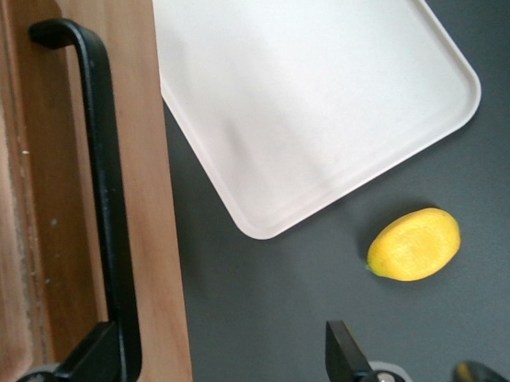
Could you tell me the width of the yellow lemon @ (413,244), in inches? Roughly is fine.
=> Roughly 2 in.
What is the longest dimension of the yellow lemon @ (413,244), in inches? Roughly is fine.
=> Roughly 3 in.
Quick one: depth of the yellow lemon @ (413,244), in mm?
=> Roughly 305 mm.
